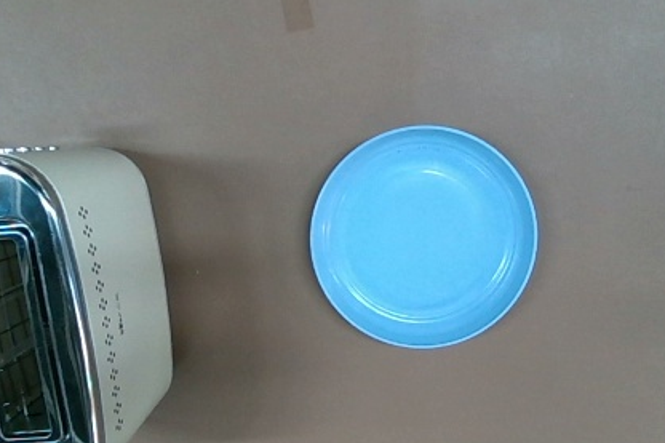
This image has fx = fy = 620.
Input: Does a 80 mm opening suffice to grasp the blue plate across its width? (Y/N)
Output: N
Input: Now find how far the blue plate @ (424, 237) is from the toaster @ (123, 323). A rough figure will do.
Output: Around 264 mm, point to point.
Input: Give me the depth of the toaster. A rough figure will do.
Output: About 467 mm from the camera.
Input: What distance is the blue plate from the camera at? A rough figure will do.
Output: 557 mm.
